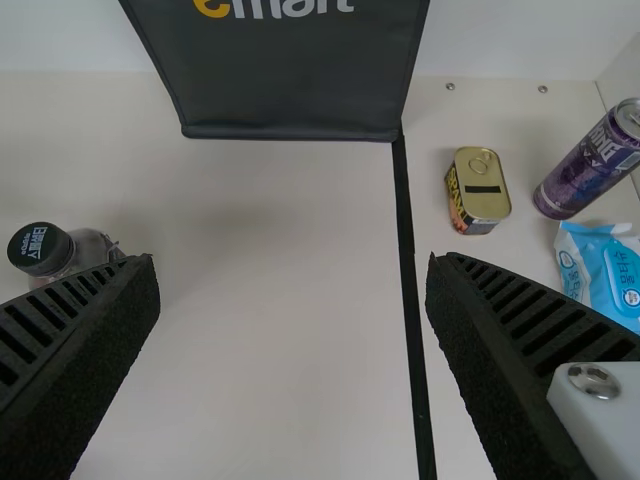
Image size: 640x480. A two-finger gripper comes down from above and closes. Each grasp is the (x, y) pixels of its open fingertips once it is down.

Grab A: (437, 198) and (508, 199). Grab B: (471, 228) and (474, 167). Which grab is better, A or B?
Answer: A

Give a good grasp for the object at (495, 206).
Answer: [[443, 204], [505, 224]]

